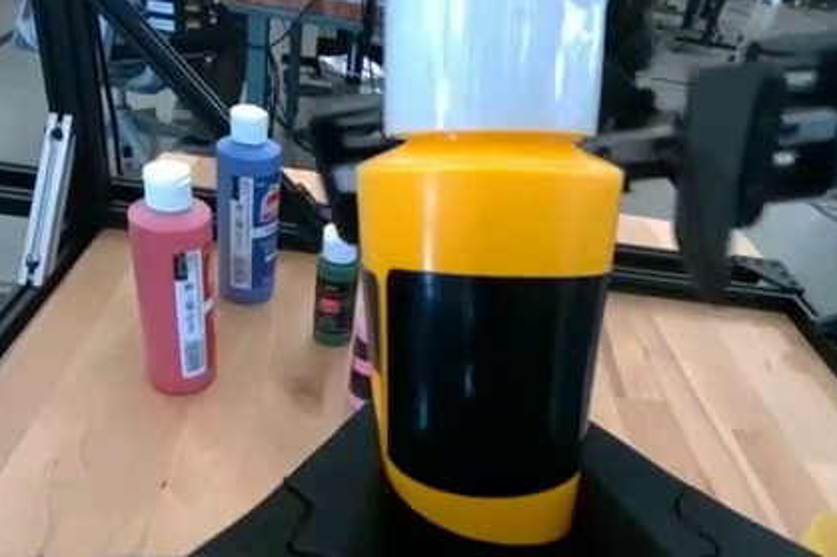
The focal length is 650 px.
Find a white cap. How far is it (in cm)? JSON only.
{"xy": [494, 26], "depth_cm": 6.8}
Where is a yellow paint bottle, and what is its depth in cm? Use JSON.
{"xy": [488, 198], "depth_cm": 6.8}
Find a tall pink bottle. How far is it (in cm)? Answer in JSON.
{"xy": [168, 216], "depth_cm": 39.3}
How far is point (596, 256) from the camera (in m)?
0.07
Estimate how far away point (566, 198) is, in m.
0.07
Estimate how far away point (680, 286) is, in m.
0.68
